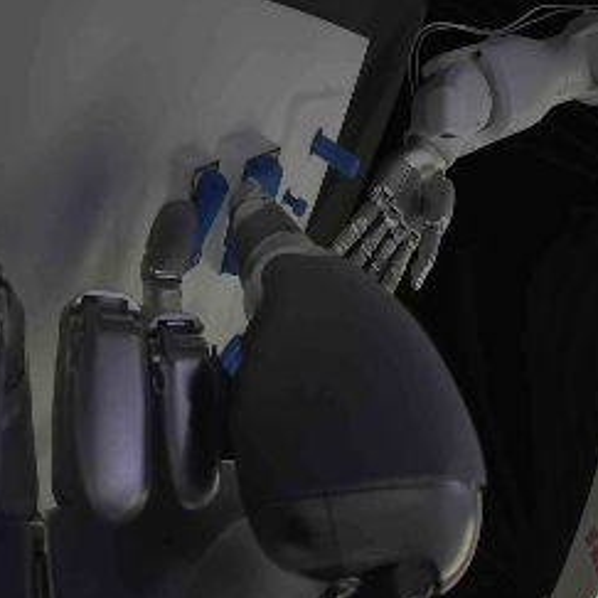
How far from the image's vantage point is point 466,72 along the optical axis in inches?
15.23

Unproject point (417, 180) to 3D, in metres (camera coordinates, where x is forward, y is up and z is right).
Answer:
(0.419, 0.119, 0.158)

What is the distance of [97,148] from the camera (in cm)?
10.9

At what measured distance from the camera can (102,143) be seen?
110 millimetres

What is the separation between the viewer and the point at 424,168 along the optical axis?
1.388 ft

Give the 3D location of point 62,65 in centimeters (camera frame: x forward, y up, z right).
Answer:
(7.9, 6.3, -7.5)

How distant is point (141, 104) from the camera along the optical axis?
4.68 inches

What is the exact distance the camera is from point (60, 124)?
8.9 centimetres

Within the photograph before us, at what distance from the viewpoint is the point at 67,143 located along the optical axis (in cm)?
9.5

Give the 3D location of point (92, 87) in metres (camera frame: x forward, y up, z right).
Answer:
(0.094, 0.063, -0.073)

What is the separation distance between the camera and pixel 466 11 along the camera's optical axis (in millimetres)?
917

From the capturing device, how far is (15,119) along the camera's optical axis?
7.2cm
